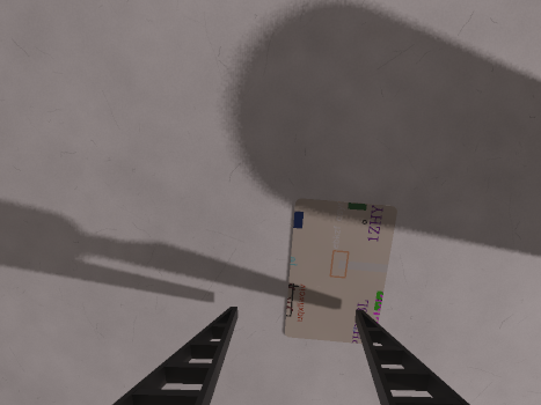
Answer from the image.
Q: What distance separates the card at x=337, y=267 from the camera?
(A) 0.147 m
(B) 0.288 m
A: (A)
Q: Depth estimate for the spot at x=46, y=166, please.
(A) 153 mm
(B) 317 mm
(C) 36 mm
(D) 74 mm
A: (A)
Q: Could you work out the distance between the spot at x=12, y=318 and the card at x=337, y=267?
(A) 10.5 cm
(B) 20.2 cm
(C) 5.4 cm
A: (B)
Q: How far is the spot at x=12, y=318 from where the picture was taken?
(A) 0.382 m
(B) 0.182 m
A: (B)
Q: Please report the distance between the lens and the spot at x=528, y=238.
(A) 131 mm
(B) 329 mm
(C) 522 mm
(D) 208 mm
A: (A)
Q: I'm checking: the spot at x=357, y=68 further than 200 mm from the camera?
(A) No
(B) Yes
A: (A)
